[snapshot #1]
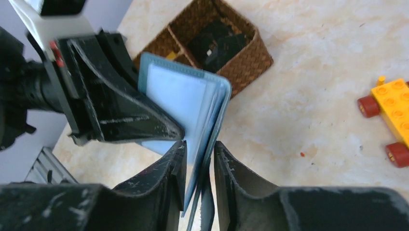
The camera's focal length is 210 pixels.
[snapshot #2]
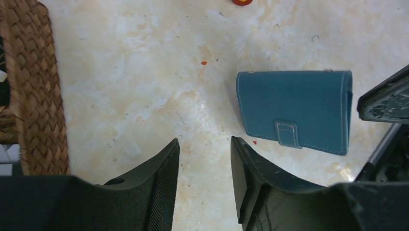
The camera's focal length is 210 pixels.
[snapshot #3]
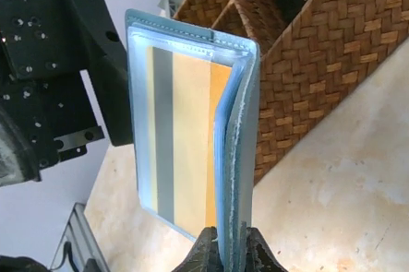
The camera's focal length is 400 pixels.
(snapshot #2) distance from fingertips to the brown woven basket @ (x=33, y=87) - 12.5 cm.
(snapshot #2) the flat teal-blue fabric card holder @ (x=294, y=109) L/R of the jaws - Right.
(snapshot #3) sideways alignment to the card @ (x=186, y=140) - 2.1 cm left.
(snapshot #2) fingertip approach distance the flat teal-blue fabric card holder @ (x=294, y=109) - 4.2 cm.
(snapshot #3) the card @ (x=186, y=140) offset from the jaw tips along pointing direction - 4.7 cm.
